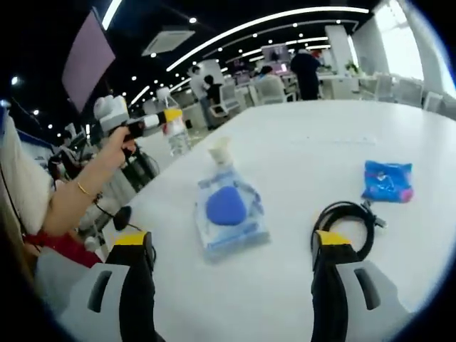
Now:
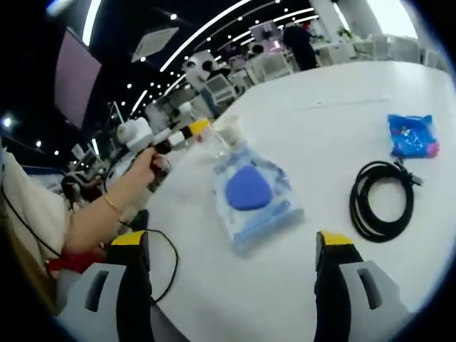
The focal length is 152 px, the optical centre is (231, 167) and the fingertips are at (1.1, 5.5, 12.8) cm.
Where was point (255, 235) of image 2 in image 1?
[225, 248]
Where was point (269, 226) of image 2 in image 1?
[238, 242]
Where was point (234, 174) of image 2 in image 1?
[216, 191]
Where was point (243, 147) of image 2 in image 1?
[228, 168]
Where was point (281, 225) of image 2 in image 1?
[248, 243]
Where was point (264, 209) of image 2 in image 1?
[237, 227]
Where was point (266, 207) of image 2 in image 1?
[239, 226]
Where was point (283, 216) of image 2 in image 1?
[251, 236]
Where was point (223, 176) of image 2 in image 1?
[206, 191]
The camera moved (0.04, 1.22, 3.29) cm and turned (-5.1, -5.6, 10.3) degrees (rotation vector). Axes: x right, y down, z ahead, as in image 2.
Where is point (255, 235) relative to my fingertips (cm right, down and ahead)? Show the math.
In image 1: (225, 248)
Lens distortion: small
Without the rotation = (225, 248) rotated by (5.1, 5.6, -10.3) degrees = (253, 230)
Parallax in y = 230 - 235 = -5 px, too small to triangulate
Depth by eye ≈ 17.9 cm
Right of the camera ≈ 3.1 cm
Down from the camera ≈ 8.7 cm
From the fingertips = (right, down, depth) - fingertips = (3.1, 8.7, 17.9) - (1.1, 5.5, 12.8) = (2.0, 3.2, 5.1) cm
Would closing now pinch that exact spot? no
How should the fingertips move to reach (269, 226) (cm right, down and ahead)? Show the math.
In image 1: (238, 242)
Lens distortion: small
Without the rotation = (238, 242) rotated by (5.1, 5.6, -10.3) degrees = (264, 223)
Parallax in x = 264 - 269 = -5 px, too small to triangulate
Depth by eye ≈ 17.6 cm
Right of the camera ≈ 4.8 cm
Down from the camera ≈ 7.4 cm
From the fingertips = (right, down, depth) - fingertips = (4.8, 7.4, 17.6) - (1.1, 5.5, 12.8) = (3.7, 1.9, 4.8) cm
Would closing now pinch that exact spot? no
